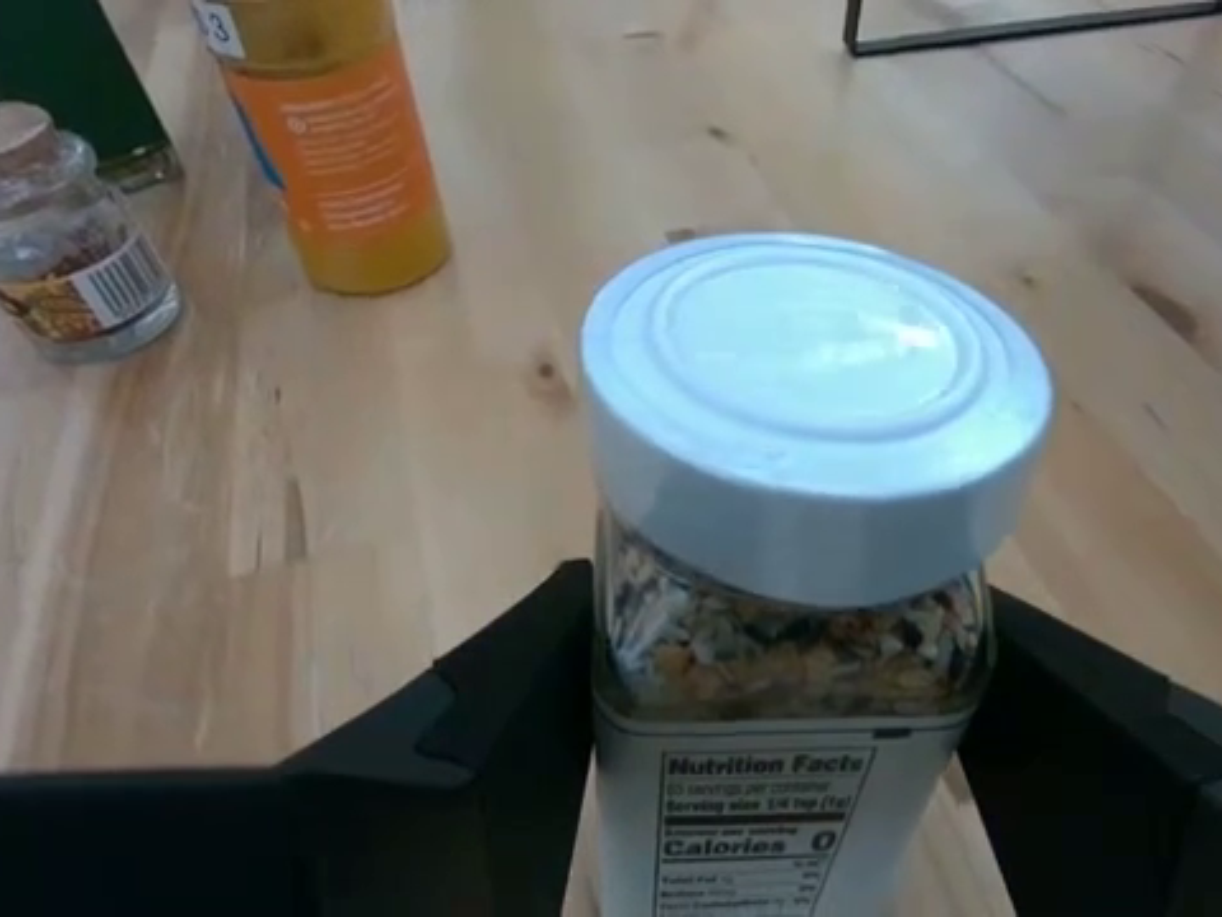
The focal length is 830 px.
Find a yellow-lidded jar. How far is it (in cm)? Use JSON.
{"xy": [306, 52], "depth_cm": 20.1}
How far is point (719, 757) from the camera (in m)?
0.08
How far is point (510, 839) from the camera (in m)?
0.07
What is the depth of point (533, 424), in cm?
22.2
